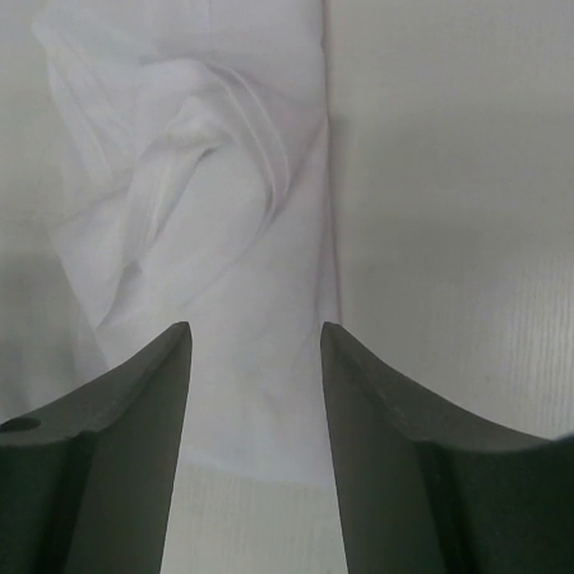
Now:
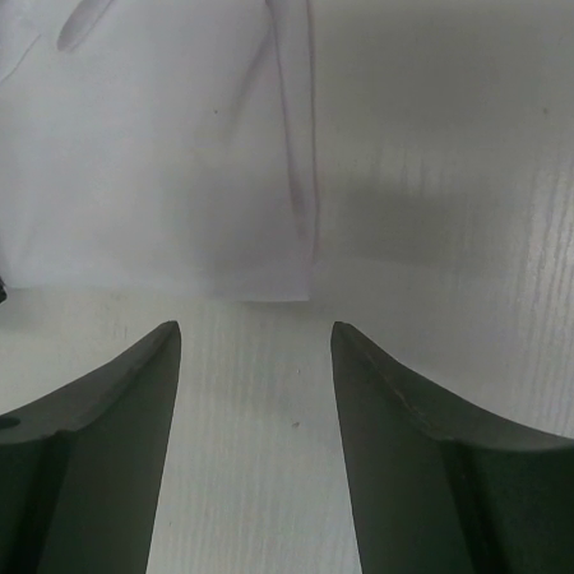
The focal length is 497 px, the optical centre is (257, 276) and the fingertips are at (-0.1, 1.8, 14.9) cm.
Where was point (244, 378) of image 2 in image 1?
[291, 537]
